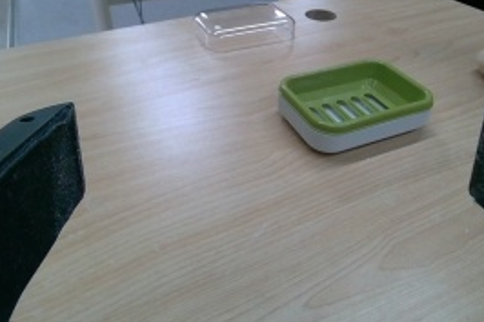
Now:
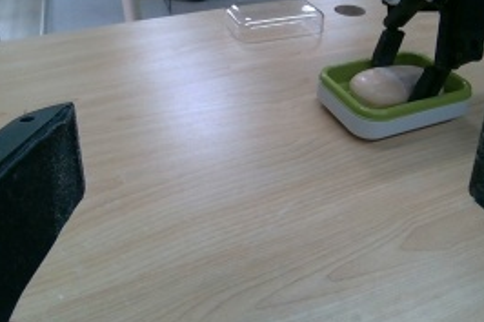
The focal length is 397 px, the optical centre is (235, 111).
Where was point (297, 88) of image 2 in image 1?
[270, 99]
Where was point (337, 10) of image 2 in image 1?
[308, 15]
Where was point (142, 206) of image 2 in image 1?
[109, 235]
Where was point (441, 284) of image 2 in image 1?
[422, 305]
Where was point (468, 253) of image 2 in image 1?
[448, 269]
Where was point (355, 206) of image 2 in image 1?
[332, 224]
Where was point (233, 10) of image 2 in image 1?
[202, 17]
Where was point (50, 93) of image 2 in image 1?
[9, 114]
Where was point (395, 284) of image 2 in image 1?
[376, 308]
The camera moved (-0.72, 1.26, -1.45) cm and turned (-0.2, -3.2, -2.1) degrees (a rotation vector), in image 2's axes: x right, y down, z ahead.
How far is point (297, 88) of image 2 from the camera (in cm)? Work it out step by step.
Same point in image 1: (270, 99)
Lens distortion: small
With the camera's turn undone = (270, 99) rotated by (0.2, 3.2, 2.1) degrees = (293, 99)
Disparity in y = 99 - 88 = 11 px
Pixels from centre = 99 - 111 = -12 px
Depth = (focal length * move down - pixels from centre * move ahead) / disparity = (397 * 1.26 - (-12) * (-1.45)) / 11 = (500.22 - 17.4) / 11 = 482.82 / 11 = 43.9 cm
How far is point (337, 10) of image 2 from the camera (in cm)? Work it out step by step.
Same point in image 1: (308, 15)
Lens distortion: small
With the camera's turn undone = (308, 15) rotated by (0.2, 3.2, 2.1) degrees = (335, 16)
Disparity in y = 16 - 10 = 6 px, too small to triangulate
Depth by eye: about 61.9 cm
